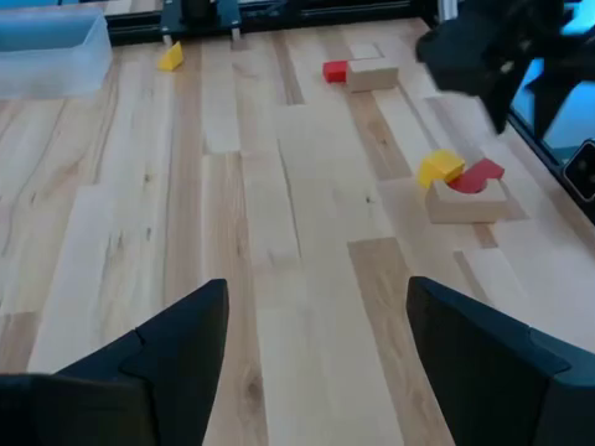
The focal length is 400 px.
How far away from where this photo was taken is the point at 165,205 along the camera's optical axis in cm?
39.9

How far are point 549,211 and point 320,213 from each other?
8.66 inches

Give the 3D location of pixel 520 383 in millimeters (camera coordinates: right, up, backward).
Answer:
(35, -26, -65)

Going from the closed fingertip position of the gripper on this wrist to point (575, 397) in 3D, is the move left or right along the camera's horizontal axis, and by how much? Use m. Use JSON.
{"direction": "right", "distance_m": 0.031}

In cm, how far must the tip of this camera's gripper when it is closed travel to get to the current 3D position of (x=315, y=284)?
23.1

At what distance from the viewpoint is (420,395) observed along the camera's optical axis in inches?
11.02

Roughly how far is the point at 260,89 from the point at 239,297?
0.316m

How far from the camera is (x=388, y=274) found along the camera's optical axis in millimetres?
346

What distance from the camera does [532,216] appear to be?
389 millimetres

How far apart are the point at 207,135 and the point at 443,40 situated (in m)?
0.274

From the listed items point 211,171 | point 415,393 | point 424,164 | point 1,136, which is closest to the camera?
point 415,393

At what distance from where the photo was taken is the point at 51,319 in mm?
315

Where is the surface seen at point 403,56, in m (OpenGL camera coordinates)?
(0.154, 0.243, -0.593)

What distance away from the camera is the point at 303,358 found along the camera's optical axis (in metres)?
0.296

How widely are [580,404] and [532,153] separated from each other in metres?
0.463

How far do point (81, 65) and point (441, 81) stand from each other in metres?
0.447

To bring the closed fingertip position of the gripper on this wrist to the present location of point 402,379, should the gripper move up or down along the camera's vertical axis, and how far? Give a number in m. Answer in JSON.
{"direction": "down", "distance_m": 0.091}

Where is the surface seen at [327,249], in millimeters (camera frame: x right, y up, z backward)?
(27, -24, -363)

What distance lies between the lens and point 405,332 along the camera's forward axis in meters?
0.311

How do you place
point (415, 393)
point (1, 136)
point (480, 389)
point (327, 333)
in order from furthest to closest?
point (1, 136), point (327, 333), point (415, 393), point (480, 389)

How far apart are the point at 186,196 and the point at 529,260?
0.325 metres

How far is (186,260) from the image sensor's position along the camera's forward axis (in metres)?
0.354

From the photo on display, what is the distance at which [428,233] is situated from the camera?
37.5 centimetres

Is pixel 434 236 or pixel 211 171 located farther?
pixel 211 171

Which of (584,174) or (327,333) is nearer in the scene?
(327,333)

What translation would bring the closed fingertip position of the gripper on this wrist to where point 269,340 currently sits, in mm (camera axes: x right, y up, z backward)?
(-27, -69, -196)

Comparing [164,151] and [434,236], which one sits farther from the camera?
[164,151]
